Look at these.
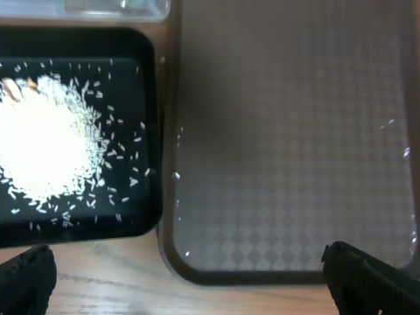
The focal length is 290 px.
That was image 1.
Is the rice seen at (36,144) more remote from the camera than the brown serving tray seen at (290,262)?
no
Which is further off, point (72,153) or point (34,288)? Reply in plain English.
Point (72,153), it's more distant.
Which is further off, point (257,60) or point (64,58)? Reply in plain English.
point (257,60)
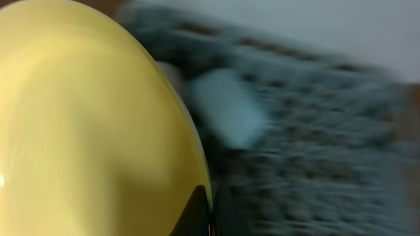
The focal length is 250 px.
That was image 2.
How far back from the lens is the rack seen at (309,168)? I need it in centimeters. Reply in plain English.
43.8 cm or so.
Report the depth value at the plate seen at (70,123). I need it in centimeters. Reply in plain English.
12.4 cm or so.
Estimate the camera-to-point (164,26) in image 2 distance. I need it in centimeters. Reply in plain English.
It's 34.1 cm away.
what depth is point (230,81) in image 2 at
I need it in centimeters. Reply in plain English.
The camera is 36.4 cm from point (230,81) in image 2.
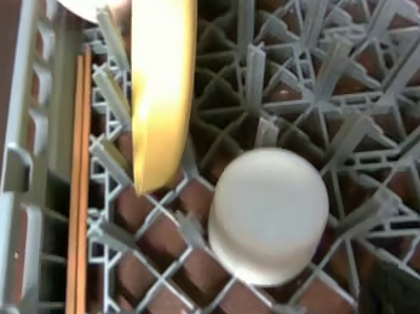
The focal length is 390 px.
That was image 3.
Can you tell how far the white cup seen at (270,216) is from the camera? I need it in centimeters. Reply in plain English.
I'd estimate 20.5 cm.
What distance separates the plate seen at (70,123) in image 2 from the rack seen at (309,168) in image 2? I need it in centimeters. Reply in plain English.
Around 40.7 cm.
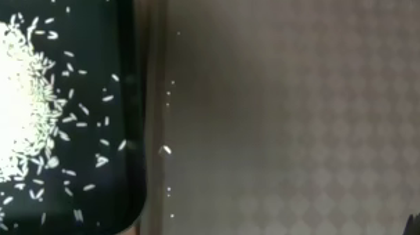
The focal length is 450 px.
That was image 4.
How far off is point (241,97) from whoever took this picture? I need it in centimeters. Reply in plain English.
That's 32.0 cm.
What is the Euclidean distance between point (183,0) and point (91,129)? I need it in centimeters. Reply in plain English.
Around 11.6 cm, point to point.
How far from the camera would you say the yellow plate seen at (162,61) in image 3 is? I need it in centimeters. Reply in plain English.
It's 17.5 cm away.
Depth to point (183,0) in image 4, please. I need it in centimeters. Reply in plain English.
32.9 cm, roughly.
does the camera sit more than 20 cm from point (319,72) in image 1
yes
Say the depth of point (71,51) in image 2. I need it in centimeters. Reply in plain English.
Estimated at 12.3 cm.
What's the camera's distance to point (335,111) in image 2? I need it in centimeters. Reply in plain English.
Around 49.0 cm.
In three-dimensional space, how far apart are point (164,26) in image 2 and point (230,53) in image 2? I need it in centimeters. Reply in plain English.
Roughly 10.6 cm in a straight line.
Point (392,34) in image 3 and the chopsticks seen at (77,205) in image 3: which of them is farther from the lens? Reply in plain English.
It would be point (392,34) in image 3.
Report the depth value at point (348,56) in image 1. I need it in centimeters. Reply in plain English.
Point (348,56) in image 1 sits about 35.1 cm away.
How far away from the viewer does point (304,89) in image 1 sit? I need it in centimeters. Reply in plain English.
Maybe 32.9 cm.
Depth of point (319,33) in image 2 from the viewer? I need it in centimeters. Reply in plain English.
About 49.2 cm.
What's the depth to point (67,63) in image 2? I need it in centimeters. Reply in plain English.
Roughly 12.4 cm.
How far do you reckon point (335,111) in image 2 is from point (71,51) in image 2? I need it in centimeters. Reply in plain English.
Somewhere around 48.6 cm.
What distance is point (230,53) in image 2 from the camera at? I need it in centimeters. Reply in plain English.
The camera is 37.9 cm from point (230,53) in image 2.
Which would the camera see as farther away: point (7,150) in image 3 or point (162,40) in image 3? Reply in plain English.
Probably point (7,150) in image 3.
